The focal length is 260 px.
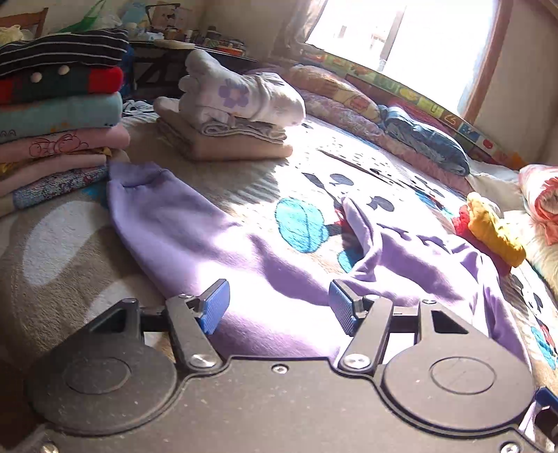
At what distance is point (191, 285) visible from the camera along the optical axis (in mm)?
193

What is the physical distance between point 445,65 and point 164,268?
206.7cm

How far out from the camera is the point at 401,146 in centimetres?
120.2

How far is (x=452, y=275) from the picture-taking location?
0.973ft

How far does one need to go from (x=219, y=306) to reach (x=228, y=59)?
1.753 meters

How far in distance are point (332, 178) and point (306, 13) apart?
1.469 m

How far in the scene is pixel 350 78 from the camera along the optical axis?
1.510m

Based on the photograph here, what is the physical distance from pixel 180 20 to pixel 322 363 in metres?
2.049

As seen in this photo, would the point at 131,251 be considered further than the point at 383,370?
Yes

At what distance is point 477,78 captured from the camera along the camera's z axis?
4.074ft

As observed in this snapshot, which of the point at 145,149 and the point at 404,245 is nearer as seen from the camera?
the point at 404,245

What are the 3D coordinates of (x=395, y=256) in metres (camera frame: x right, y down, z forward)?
(0.151, 0.042, 0.318)

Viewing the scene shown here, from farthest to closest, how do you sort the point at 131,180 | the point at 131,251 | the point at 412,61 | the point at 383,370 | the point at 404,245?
the point at 412,61
the point at 404,245
the point at 131,180
the point at 131,251
the point at 383,370

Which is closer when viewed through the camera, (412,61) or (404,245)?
(404,245)

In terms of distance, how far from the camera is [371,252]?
0.275m

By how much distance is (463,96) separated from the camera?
54.51 inches

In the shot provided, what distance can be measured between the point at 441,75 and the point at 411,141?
80.0 centimetres

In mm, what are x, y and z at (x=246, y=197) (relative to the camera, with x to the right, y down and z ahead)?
(-48, -39, 363)

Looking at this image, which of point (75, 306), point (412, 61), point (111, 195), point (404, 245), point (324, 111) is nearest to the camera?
point (75, 306)

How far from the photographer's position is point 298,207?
1.283ft

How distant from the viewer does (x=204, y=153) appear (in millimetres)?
404

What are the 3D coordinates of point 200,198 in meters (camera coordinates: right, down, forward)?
(-0.091, -0.030, 0.287)

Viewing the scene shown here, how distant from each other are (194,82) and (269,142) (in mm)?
190
